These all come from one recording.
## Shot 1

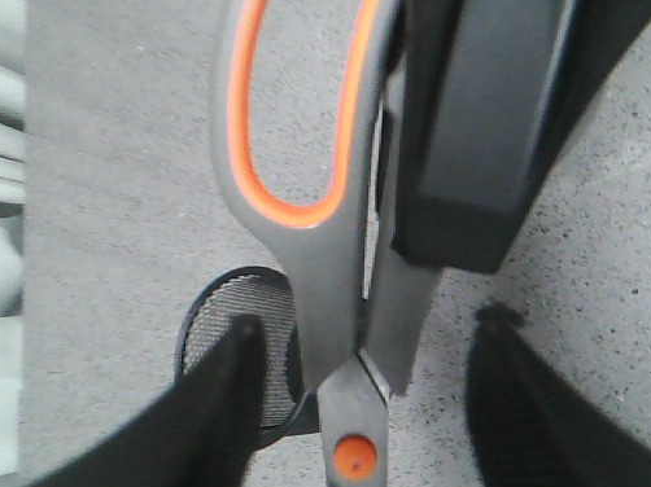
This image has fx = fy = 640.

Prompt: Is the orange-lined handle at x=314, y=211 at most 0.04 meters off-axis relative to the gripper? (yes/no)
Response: Yes

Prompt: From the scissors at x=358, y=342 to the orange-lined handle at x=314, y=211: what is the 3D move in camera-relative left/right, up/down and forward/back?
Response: 0.008 meters left, 0.027 meters up, 0.011 meters back

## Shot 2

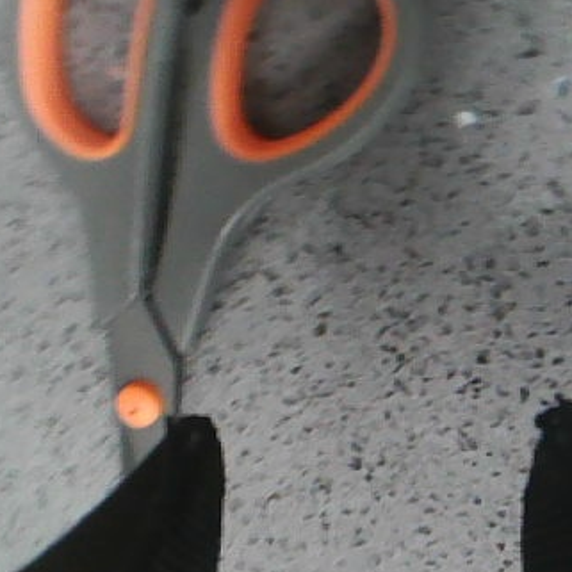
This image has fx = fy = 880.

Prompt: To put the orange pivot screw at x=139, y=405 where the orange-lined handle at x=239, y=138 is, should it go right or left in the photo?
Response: Right

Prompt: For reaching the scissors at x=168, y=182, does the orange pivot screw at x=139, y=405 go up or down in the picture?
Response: Up

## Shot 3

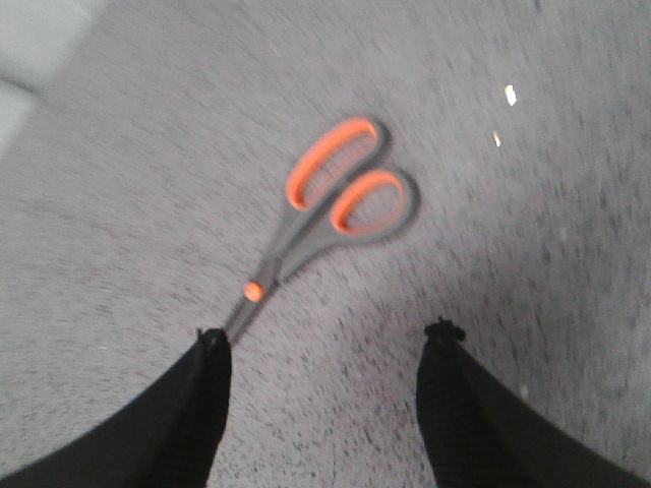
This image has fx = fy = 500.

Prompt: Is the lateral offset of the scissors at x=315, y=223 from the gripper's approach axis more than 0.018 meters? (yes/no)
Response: Yes

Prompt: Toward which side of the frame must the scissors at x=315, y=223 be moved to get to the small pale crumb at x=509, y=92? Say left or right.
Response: Right

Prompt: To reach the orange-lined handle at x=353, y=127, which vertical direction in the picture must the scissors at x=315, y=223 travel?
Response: Up

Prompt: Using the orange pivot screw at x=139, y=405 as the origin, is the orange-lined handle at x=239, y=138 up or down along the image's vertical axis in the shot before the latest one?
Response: Up

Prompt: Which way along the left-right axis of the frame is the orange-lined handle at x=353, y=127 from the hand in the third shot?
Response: Right

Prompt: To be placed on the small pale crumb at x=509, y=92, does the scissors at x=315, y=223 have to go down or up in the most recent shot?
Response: Up

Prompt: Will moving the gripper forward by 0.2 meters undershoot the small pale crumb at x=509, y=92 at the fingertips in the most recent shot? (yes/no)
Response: No

